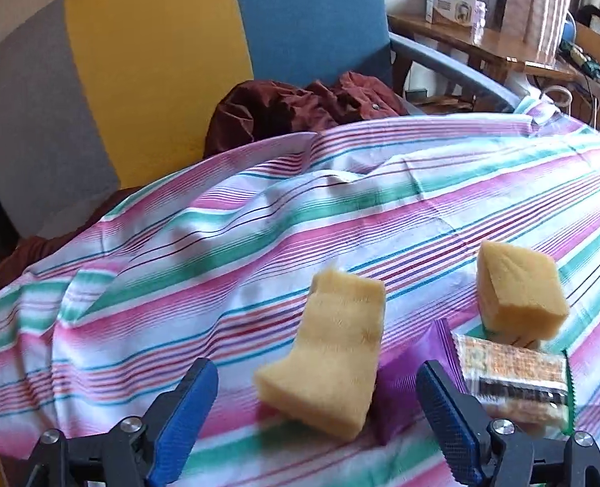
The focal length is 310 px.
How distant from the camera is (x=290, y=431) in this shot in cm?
14.9

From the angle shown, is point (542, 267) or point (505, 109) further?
point (505, 109)

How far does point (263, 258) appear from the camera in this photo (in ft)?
0.696

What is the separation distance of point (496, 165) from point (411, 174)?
0.124 m

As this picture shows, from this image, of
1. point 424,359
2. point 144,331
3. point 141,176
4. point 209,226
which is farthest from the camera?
point 141,176

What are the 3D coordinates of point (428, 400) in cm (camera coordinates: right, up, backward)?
(4.6, -5.5, -9.3)

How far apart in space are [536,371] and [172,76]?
29.50 inches

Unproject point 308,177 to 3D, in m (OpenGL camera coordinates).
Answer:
(0.006, 0.052, -0.239)

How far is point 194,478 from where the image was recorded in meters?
0.130

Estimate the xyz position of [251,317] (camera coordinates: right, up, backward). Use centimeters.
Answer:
(-3.1, -4.6, -18.8)

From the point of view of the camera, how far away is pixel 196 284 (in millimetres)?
213

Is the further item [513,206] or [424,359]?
[513,206]

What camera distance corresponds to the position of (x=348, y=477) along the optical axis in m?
0.129

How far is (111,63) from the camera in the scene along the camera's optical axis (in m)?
0.491

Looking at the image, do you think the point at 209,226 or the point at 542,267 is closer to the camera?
the point at 542,267

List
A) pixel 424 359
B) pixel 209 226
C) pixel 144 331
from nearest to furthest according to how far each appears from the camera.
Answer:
pixel 424 359, pixel 144 331, pixel 209 226

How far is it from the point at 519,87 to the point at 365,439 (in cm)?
102.9

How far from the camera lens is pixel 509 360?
143 mm

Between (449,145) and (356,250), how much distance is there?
7.02 inches

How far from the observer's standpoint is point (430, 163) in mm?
272

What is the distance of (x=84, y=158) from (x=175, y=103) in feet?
0.841

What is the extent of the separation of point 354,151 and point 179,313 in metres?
0.198

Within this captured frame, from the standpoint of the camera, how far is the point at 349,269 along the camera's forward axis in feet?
0.703
